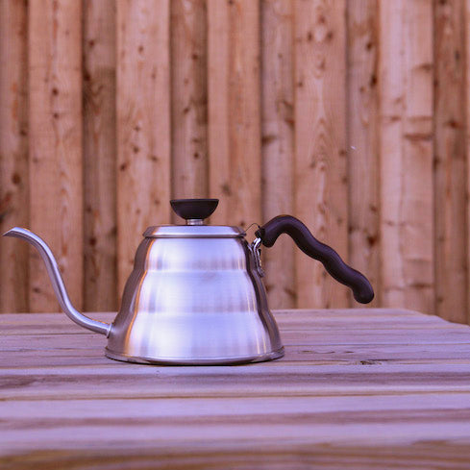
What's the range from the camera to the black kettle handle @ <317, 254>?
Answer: The black kettle handle @ <317, 254> has a depth from the camera of 31.7 inches.
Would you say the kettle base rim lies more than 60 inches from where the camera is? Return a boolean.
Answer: False
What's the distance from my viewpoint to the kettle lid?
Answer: Seen from the camera, the kettle lid lies at a depth of 31.3 inches.
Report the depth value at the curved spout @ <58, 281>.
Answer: The z-distance from the camera to the curved spout @ <58, 281> is 31.6 inches.
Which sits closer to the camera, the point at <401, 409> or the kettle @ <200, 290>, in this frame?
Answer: The nearer to the camera, of the point at <401, 409> and the kettle @ <200, 290>, is the point at <401, 409>.
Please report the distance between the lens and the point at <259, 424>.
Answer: From the lens, the point at <259, 424> is about 24.4 inches away.
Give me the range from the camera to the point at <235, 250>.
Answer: From where the picture was taken, the point at <235, 250> is about 31.0 inches away.
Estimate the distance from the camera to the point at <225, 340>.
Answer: The point at <225, 340> is at a depth of 29.6 inches.
